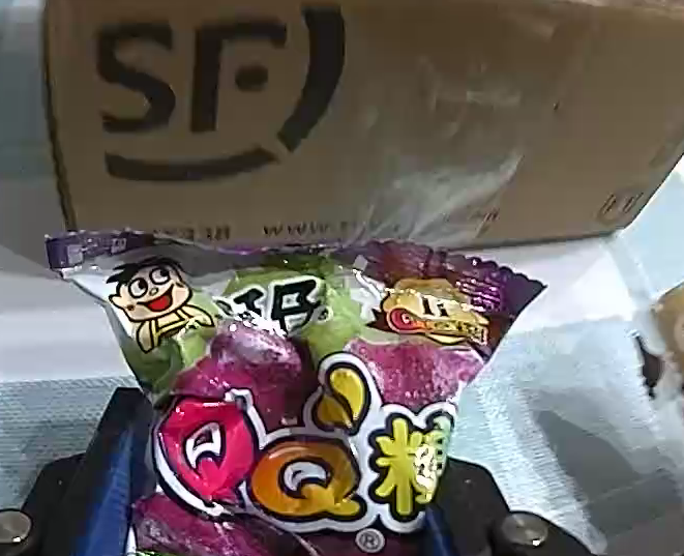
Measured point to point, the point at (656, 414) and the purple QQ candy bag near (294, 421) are 15.0 cm apart.
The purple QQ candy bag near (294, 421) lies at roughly 9.9 cm from the camera.
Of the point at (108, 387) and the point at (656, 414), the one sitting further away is the point at (656, 414).
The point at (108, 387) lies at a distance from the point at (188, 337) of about 6.9 cm.
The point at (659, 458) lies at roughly 18.5 cm from the camera.
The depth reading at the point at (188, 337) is 10.6 cm.
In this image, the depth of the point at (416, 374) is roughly 10.4 cm.
